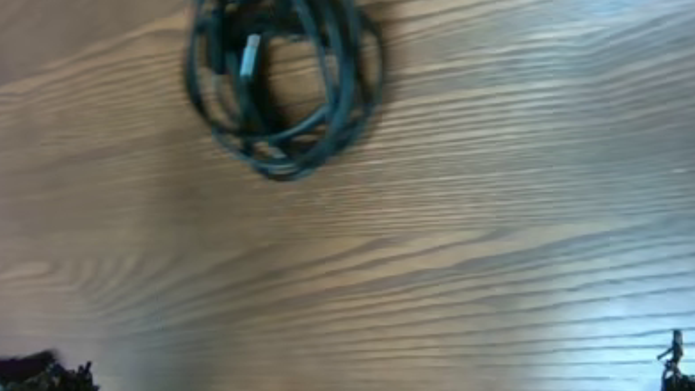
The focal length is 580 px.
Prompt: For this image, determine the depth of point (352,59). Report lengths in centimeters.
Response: 29.9 cm

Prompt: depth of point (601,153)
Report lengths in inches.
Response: 10.6 in

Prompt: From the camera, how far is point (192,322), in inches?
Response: 18.6 in

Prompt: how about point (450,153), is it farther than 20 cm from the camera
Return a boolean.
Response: true

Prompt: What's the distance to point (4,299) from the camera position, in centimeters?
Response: 62.9 cm

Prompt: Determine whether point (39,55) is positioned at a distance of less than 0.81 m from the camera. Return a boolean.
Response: true

